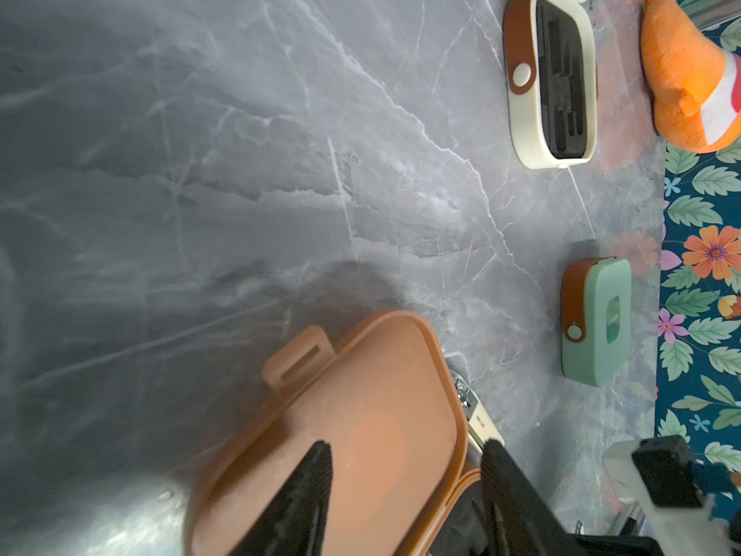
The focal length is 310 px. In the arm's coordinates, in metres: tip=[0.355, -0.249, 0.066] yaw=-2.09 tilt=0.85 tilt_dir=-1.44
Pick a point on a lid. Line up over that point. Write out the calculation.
Lid: at (373, 400)
Spot straight below the gripper: (347, 415)
Offset right in the picture ≈ 0.012 m
Offset up in the picture ≈ 0.003 m
Picture right, in the arm's axes = (cos(yaw), sin(yaw)) = (cos(-2.09), sin(-2.09)) = (-0.496, -0.868)
Picture up, in the arm's axes = (-sin(yaw), cos(yaw)) = (0.868, -0.496)
Move = offset right · picture right + offset up · picture up = 0.012 · (-0.496, -0.868) + 0.003 · (0.868, -0.496) = (-0.003, -0.012) m
Goal = tip + move = (0.355, -0.249) + (-0.003, -0.012) = (0.352, -0.261) m
Length of the move = √((-0.003)² + (-0.012)²) = 0.012 m
Already lined up (within 0.02 m)? 0.012 < 0.02, so yes
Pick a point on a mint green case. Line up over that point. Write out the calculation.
Mint green case: at (595, 357)
Spot straight below the gripper: (347, 415)
Offset right in the picture ≈ 0.238 m
Offset up in the picture ≈ -0.014 m (measured parallel to the ground, though from here the point appears above the landing spot)
Picture right, in the arm's axes = (cos(yaw), sin(yaw)) = (cos(-2.09), sin(-2.09)) = (-0.496, -0.868)
Picture up, in the arm's axes = (-sin(yaw), cos(yaw)) = (0.868, -0.496)
Move = offset right · picture right + offset up · picture up = 0.238 · (-0.496, -0.868) + (-0.014) · (0.868, -0.496) = (-0.130, -0.200) m
Goal = tip + move = (0.355, -0.249) + (-0.130, -0.200) = (0.225, -0.449) m
Length of the move = √((-0.130)² + (-0.200)²) = 0.239 m
Already lined up (within 0.02 m)? 0.239 ≥ 0.02, so no
